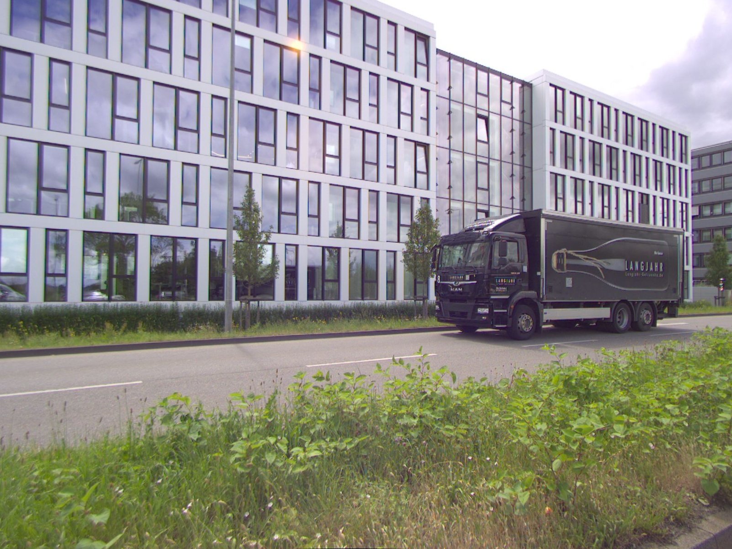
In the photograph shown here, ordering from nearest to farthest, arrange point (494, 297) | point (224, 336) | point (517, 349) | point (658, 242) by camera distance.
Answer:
point (517, 349) → point (224, 336) → point (494, 297) → point (658, 242)

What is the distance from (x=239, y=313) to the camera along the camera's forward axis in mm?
22031

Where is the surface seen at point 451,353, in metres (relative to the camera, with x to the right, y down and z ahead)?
(1.74, 1.57, 9.28)

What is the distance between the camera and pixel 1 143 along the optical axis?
58.6ft

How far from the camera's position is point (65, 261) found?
19001 mm

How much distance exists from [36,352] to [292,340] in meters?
5.19

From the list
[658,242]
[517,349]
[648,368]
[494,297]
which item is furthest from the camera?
[658,242]

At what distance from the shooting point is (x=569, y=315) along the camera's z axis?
16.2 m

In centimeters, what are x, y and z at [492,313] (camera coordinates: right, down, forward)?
(333, 98, 1202)

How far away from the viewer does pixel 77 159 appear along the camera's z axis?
759 inches

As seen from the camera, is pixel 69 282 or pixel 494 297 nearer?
pixel 494 297

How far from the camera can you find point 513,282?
12.3 m

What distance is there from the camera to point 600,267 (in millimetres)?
14064

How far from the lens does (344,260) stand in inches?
1042

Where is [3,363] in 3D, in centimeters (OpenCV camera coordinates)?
(-633, 149, 769)

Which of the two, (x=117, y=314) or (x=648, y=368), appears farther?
(x=117, y=314)

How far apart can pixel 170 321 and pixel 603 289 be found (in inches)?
683

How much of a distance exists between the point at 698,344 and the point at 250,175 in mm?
20634

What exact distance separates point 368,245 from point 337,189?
4052 millimetres

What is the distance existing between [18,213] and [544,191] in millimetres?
34529

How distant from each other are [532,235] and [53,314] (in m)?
18.1

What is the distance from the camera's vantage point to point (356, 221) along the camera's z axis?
27.4 m

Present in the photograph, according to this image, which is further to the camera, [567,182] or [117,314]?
[567,182]
